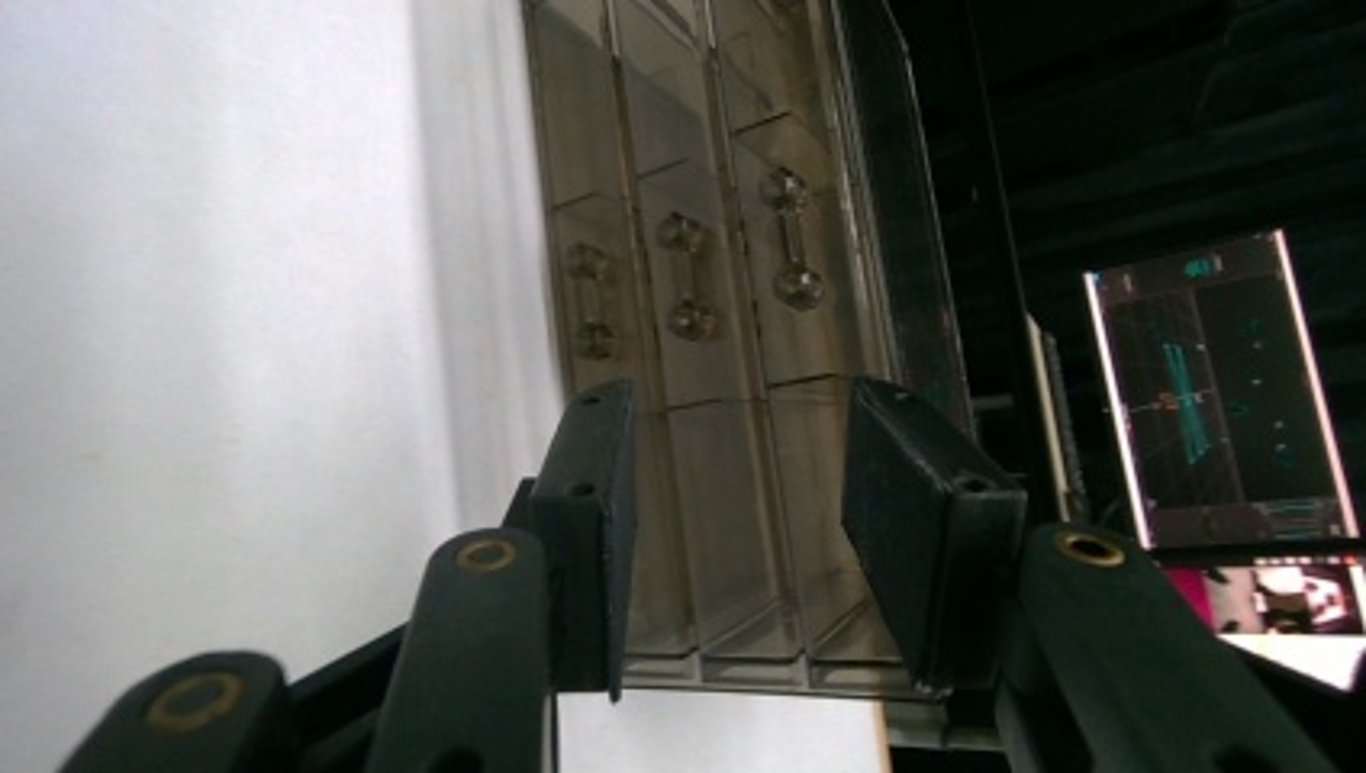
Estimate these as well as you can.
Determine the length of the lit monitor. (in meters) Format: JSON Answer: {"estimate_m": 0.57}
